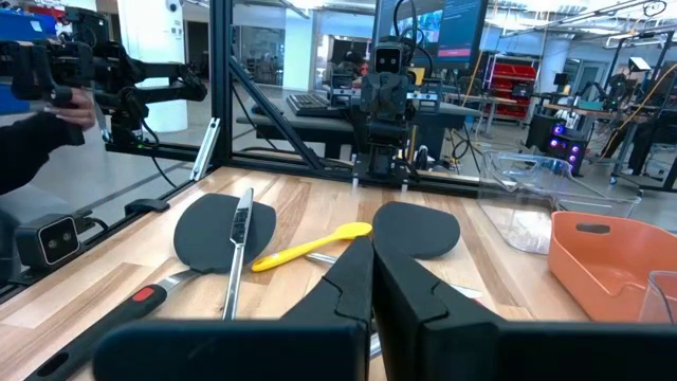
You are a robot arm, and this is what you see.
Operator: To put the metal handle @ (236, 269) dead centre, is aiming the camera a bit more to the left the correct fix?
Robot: Yes.
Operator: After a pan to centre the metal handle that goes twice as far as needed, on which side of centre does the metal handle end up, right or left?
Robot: Right.
